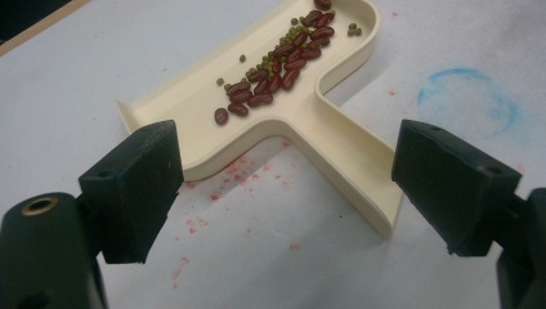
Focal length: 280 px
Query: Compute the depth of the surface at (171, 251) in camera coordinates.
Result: 148 mm
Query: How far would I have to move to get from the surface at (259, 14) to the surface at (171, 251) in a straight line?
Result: 196 mm
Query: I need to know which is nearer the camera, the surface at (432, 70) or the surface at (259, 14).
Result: the surface at (432, 70)
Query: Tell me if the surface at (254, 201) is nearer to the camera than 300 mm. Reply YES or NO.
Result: YES
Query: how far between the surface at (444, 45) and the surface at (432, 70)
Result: 22 mm
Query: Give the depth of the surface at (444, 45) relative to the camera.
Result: 172 mm
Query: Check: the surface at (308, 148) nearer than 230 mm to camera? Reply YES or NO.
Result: YES
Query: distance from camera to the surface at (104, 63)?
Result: 257 mm
